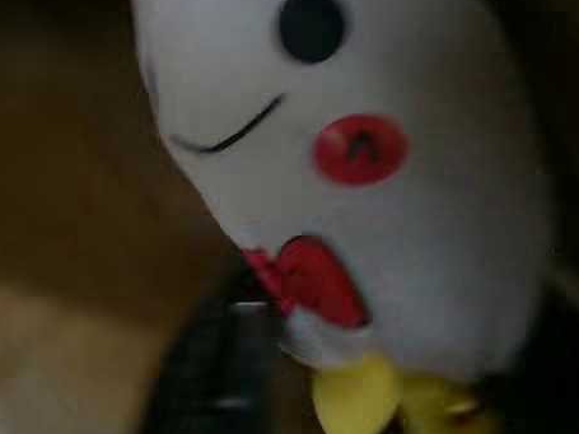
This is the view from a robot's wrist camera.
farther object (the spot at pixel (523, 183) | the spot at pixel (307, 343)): spot at pixel (307, 343)
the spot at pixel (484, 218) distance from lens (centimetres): 6.6
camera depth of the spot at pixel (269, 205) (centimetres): 7.9
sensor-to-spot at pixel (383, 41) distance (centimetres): 6.4
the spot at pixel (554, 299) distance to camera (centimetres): 7.2
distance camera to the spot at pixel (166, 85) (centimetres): 8.1
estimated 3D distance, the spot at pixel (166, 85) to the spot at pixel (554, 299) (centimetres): 6.8
